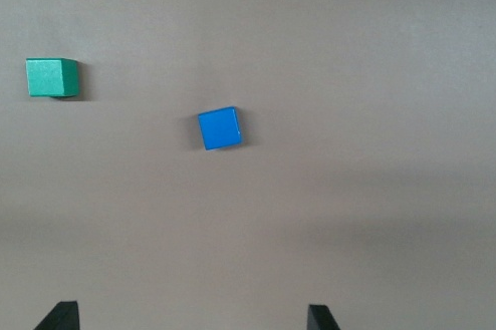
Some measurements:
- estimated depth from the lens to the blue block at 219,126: 516 millimeters
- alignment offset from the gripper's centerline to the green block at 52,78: left 208 millimeters / up 141 millimeters
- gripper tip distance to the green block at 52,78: 439 millimeters
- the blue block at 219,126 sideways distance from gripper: right 9 millimeters
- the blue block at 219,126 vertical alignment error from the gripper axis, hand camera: up 78 millimeters
